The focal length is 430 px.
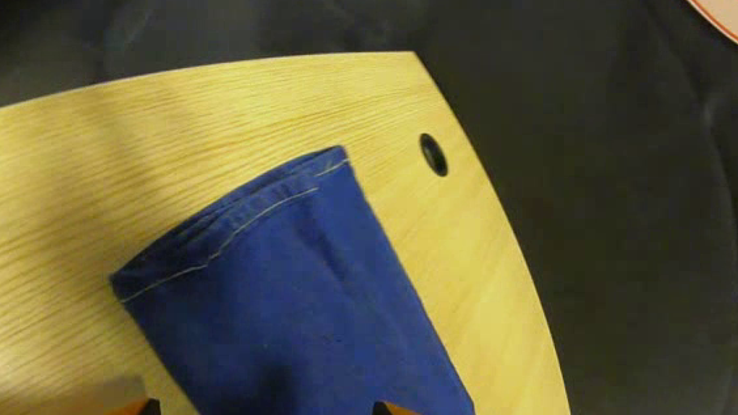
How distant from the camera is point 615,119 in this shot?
1.501 feet

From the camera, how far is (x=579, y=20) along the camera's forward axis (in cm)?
42.3

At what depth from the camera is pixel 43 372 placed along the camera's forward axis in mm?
125

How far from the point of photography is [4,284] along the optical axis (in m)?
0.13

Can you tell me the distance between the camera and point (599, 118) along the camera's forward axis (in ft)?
1.54

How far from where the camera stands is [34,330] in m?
0.13

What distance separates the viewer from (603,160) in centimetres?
49.3

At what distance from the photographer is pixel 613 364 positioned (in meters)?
0.59
